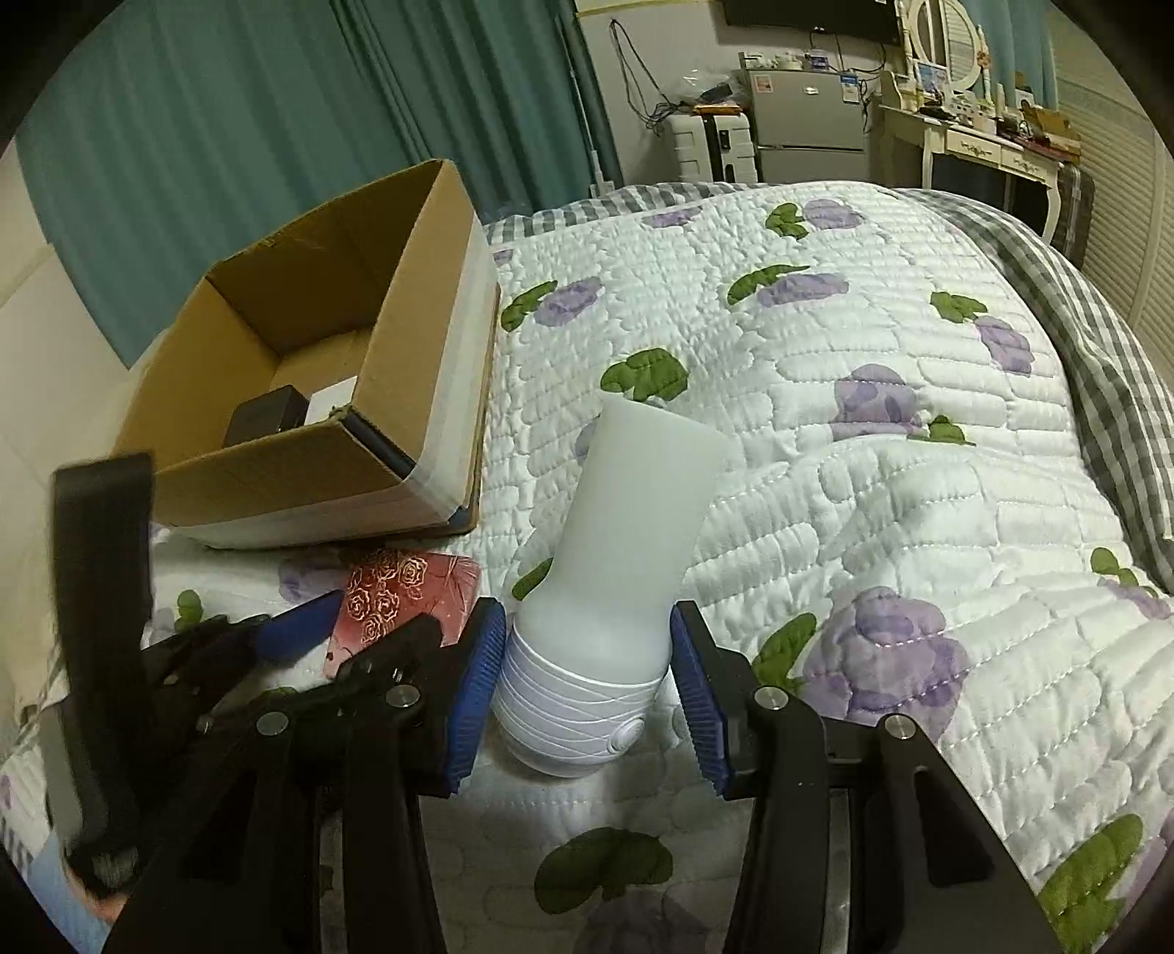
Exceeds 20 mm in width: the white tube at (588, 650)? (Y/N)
Y.
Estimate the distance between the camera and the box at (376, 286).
~272 mm.
